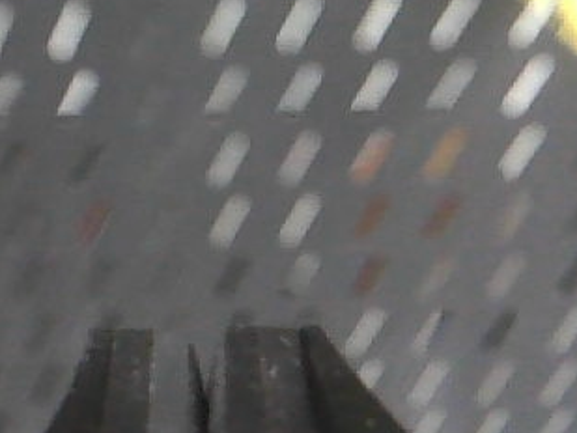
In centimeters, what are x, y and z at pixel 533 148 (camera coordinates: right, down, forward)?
(5.1, -1.5, 20.0)

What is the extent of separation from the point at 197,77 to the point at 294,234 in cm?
4.2

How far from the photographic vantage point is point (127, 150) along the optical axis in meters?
0.198

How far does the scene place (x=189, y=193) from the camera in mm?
201

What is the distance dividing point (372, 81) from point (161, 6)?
0.152 feet

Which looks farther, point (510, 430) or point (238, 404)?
point (510, 430)

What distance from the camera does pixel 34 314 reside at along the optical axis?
0.223 meters

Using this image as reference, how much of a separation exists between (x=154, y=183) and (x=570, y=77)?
0.295 ft

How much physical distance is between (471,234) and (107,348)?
11.9cm

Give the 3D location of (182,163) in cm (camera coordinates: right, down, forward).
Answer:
(-2.3, -1.1, 19.8)

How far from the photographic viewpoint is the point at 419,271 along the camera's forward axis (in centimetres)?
20.9

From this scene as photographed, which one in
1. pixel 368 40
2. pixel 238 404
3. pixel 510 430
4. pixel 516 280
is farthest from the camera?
pixel 510 430

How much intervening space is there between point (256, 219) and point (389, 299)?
0.036 metres

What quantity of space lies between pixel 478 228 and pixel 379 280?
0.95 inches

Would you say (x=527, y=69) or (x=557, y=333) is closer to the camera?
(x=527, y=69)

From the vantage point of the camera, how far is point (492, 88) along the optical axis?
0.638 ft

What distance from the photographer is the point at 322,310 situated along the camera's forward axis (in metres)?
0.214

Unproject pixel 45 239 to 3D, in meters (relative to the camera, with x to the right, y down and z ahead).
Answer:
(-0.056, 0.006, 0.212)

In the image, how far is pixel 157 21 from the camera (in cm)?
18.1

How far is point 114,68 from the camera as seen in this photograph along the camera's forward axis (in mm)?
187

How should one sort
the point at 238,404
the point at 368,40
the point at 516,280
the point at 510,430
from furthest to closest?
the point at 510,430 → the point at 516,280 → the point at 368,40 → the point at 238,404

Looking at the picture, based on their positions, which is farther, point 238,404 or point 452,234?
point 452,234

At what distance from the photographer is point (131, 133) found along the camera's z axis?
196 millimetres
